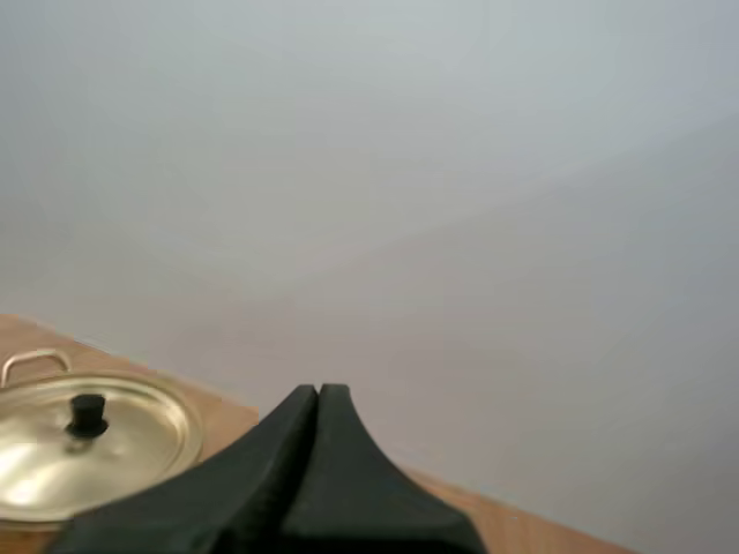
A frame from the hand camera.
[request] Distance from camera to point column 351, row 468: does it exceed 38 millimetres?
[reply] Yes
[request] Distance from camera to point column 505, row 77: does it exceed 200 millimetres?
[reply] Yes
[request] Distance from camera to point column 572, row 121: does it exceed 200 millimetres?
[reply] Yes
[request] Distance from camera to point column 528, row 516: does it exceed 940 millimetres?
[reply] No
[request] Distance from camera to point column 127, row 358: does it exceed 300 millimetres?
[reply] Yes
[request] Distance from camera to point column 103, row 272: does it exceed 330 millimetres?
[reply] Yes
